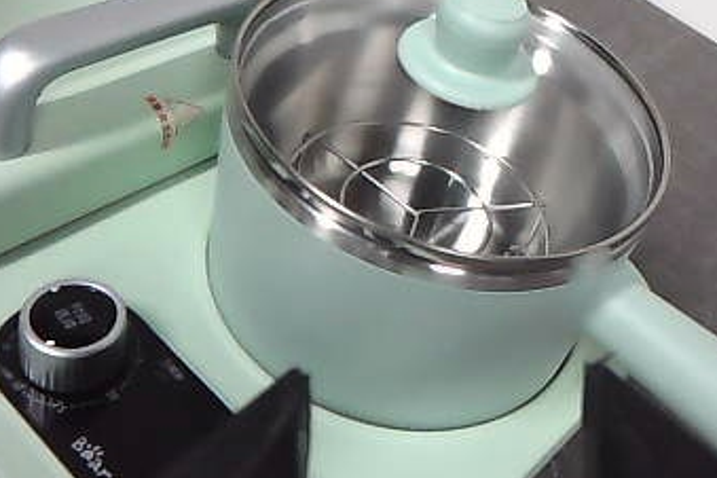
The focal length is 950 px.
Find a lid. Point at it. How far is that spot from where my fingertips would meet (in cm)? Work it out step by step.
Where the fingertips would meet: at (451, 399), depth: about 12.3 cm
Lid: at (443, 125), depth: about 39.0 cm
Ahead = object depth - fingertip depth = 39.0 - 12.3 = 26.7 cm
Right of the fingertips: about -0.1 cm
Down from the fingertips: about -4.8 cm
Total distance = sqrt(ahead^2 + right^2 + down^2) = sqrt(26.7^2 + (-0.1)^2 + (-4.8)^2) = 27.1 cm
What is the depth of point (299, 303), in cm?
31.0
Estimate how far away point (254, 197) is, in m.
0.303
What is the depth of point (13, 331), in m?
0.323
